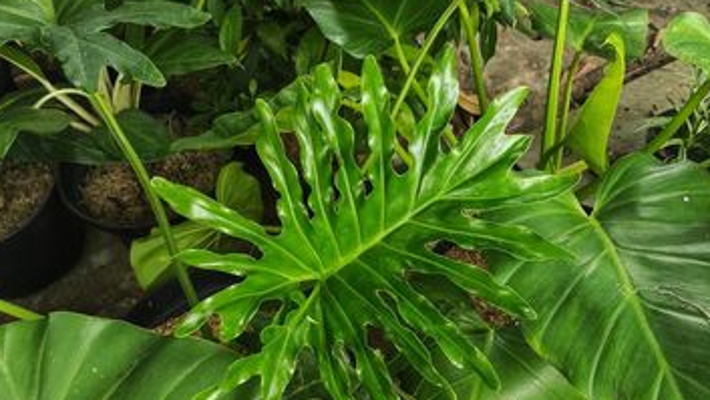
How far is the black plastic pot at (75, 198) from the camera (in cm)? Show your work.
Opposite edges: (58, 171), (147, 233)
Physical size ≈ 21.8 cm
Apparent size = √((147 - 58)² + (233 - 171)²) = 108 px
Focal length ≈ 880 px
Depth = focal length · physical size / apparent size = 880 · 21.8 / 108 = 177.6 cm
